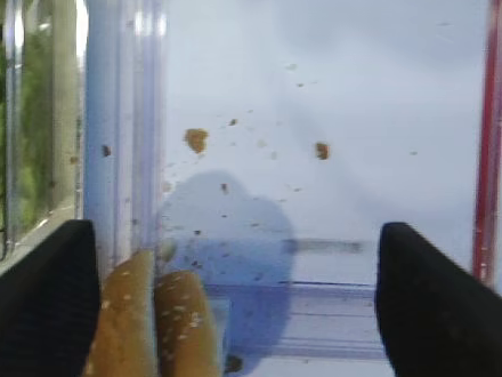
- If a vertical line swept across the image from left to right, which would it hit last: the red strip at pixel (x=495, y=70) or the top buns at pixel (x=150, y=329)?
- The red strip
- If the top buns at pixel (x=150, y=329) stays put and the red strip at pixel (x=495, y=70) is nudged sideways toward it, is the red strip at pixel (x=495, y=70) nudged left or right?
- Left
